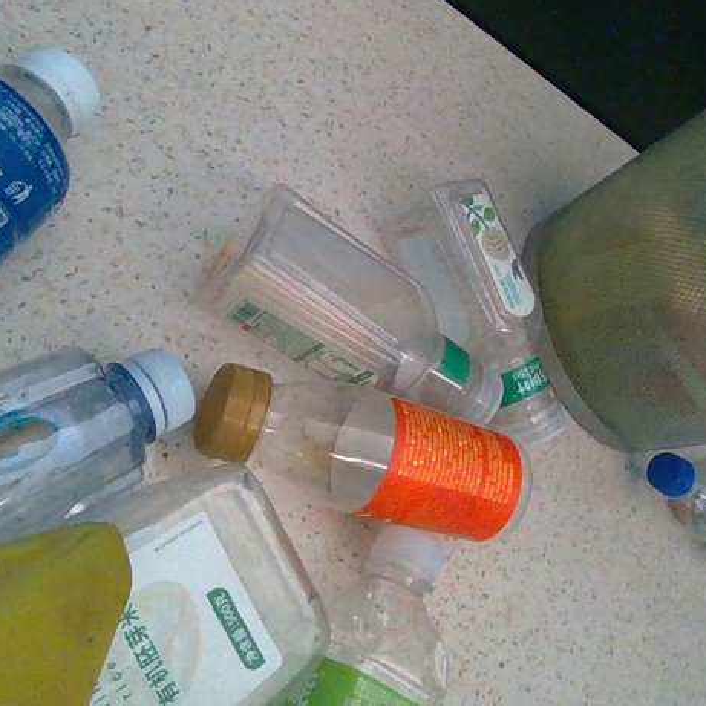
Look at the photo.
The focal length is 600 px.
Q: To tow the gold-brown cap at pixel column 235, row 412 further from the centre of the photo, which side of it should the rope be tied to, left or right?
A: left
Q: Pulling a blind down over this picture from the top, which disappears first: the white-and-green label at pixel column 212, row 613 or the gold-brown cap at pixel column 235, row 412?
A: the gold-brown cap
